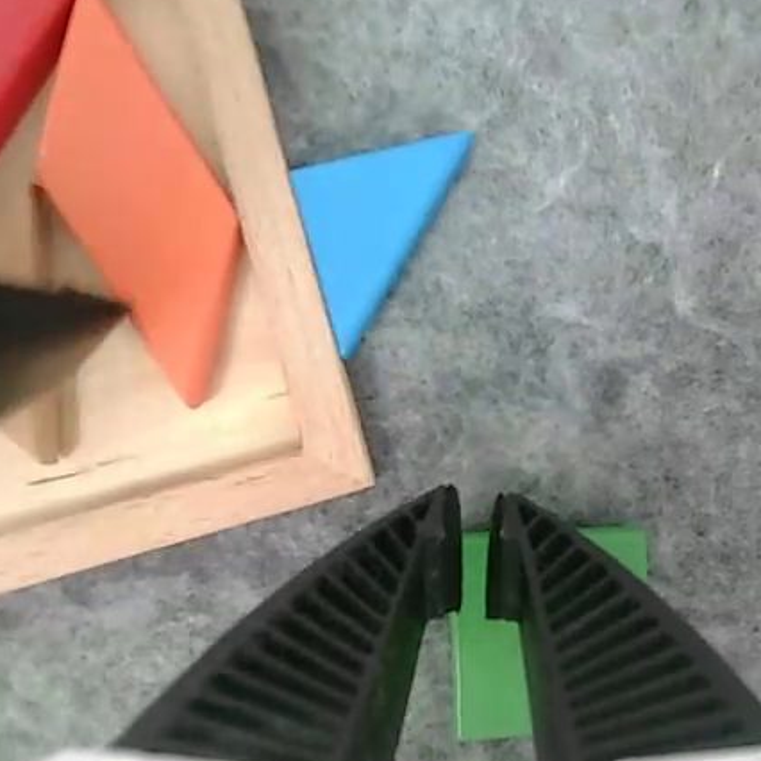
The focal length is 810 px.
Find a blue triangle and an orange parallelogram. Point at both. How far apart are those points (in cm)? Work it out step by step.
Blue triangle: pixel (367, 208), depth: about 14.8 cm
Orange parallelogram: pixel (124, 174), depth: about 14.1 cm
Offset in the image plane: about 4.1 cm
Depth offset = 14.8 - 14.1 = 0.7 cm
Straight-line distance = sqrt(offset in the image plane^2 + depth offset^2) = sqrt(4.1^2 + 0.7^2) = 4.2 cm
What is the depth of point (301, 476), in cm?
14.6
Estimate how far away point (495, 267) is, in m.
0.155
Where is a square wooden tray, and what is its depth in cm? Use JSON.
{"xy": [156, 472], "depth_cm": 14.6}
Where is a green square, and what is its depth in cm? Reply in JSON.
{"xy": [490, 683], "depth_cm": 14.1}
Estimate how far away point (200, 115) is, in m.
0.148
